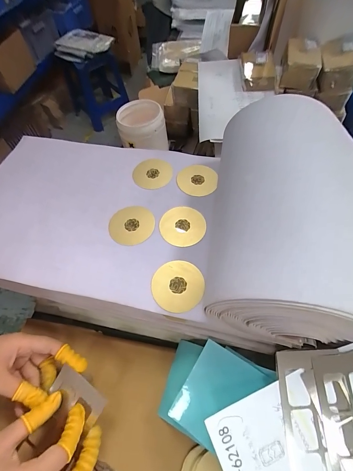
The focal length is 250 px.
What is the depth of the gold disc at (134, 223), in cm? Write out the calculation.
Endpoints: (108, 225), (155, 225)
Real span: about 6.2 cm
Span in the image = 155 - 108 = 47 px
Distance from the camera = focal length * real span / span in the image = 250 * 6.2 / 47 = 33.0 cm
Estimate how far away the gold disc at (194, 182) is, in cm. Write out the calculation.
Endpoints: (176, 181), (217, 181)
Real span: about 6.1 cm
Span in the image = 217 - 176 = 41 px
Distance from the camera = focal length * real span / span in the image = 250 * 6.1 / 41 = 37.2 cm
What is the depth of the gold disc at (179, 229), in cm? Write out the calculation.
Endpoints: (158, 227), (206, 227)
Real span: about 6.2 cm
Span in the image = 206 - 158 = 48 px
Distance from the camera = focal length * real span / span in the image = 250 * 6.2 / 48 = 32.3 cm
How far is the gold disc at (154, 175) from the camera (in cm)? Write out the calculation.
Endpoints: (132, 174), (172, 174)
Real span: about 6.0 cm
Span in the image = 172 - 132 = 40 px
Distance from the camera = focal length * real span / span in the image = 250 * 6.0 / 40 = 37.5 cm
